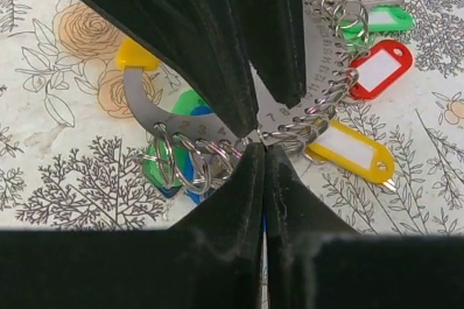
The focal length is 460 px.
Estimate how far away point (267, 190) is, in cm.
10.4
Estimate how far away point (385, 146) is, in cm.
22.3
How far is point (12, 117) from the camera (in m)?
0.200
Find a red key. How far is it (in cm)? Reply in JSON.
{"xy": [388, 60], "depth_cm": 24.6}
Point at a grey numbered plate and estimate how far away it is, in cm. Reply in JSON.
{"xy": [322, 47], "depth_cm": 22.1}
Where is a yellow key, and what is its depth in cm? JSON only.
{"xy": [342, 146], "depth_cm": 21.0}
